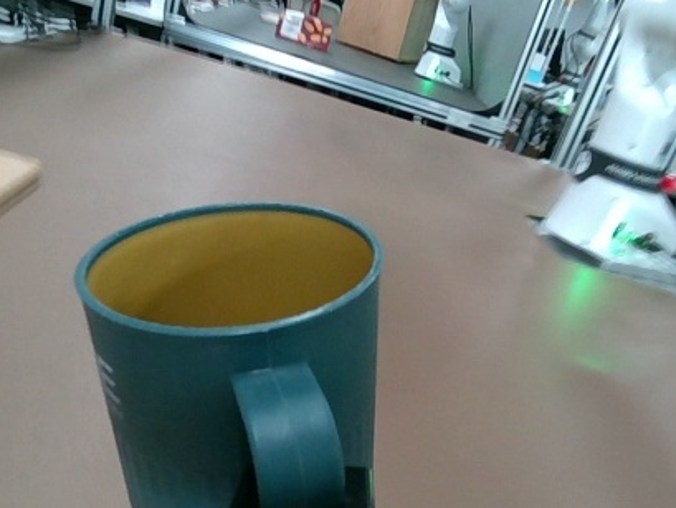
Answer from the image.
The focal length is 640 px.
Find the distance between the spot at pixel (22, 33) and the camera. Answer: 122.7 cm.
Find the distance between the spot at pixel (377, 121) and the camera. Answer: 146.9 cm.
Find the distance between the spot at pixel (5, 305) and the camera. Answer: 42.2 cm.
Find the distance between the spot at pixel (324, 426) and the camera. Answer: 13.3 cm.
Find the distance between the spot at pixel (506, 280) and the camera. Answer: 75.1 cm.
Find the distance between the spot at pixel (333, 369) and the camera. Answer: 15.1 cm.
